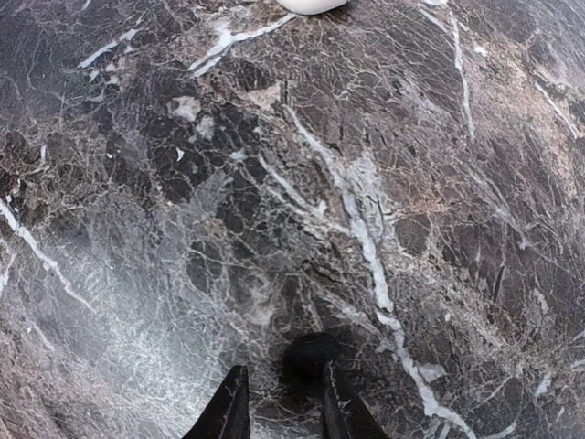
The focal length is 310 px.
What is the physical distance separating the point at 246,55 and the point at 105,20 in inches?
3.88

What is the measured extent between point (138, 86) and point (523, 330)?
0.218 meters

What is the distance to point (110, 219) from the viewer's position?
0.121m

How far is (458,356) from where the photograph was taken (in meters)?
0.111

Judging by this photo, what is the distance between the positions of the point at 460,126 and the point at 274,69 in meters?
0.090

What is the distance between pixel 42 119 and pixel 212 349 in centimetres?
15.0

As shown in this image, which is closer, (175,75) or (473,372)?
(473,372)

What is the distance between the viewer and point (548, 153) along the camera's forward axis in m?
0.125

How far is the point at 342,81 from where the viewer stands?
0.130 metres

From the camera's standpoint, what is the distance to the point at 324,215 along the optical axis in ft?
0.397

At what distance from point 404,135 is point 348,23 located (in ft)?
0.220

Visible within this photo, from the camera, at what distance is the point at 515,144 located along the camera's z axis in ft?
0.412

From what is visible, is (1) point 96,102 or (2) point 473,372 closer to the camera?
(2) point 473,372

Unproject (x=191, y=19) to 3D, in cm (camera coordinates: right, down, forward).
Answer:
(-4.9, -10.6, 13.7)

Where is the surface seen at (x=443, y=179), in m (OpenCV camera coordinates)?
(0.069, -0.017, 0.123)

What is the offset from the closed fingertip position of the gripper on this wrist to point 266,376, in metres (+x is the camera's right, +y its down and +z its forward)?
(-0.007, 0.009, 0.018)

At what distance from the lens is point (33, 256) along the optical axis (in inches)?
4.69

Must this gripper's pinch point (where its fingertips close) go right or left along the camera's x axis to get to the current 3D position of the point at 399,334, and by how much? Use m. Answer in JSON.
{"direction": "right", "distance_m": 0.046}

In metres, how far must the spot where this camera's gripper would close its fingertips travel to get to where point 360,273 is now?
0.049

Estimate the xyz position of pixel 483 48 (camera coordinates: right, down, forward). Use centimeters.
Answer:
(11.4, -9.7, 13.4)

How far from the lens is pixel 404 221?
0.120 metres

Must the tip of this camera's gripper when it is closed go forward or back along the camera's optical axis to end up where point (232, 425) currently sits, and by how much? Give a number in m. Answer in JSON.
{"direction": "back", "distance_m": 0.026}

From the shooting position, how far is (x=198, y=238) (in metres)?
0.120

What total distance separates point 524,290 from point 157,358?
0.166 metres
